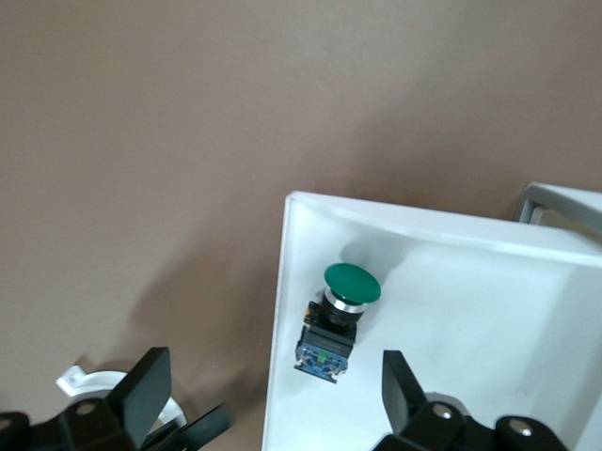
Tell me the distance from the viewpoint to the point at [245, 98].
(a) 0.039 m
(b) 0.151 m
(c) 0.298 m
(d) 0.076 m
(c) 0.298 m
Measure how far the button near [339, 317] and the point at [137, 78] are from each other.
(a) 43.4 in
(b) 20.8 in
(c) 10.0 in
(c) 10.0 in
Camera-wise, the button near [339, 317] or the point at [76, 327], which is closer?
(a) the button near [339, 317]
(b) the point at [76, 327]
(a) the button near [339, 317]
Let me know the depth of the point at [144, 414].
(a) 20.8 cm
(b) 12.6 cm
(b) 12.6 cm
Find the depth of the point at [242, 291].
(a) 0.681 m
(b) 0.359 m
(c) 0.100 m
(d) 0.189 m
(b) 0.359 m
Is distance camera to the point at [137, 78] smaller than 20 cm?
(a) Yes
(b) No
(b) No
